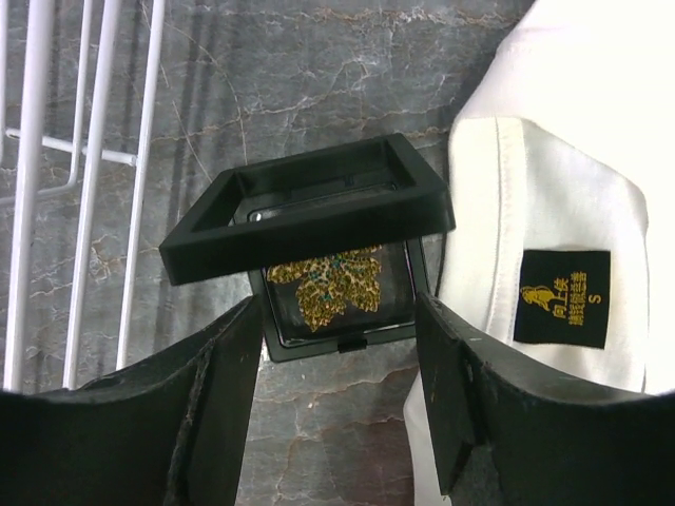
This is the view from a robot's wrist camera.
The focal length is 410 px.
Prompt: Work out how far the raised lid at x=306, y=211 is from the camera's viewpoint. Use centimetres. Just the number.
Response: 9.5

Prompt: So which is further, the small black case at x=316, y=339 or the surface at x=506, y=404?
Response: small black case at x=316, y=339

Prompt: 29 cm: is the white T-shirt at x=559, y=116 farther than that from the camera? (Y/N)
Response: N

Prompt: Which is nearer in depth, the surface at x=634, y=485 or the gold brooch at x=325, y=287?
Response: surface at x=634, y=485

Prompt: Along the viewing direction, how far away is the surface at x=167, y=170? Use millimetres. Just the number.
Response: 164

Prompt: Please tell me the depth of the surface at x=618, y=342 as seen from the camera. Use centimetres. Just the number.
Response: 16.7

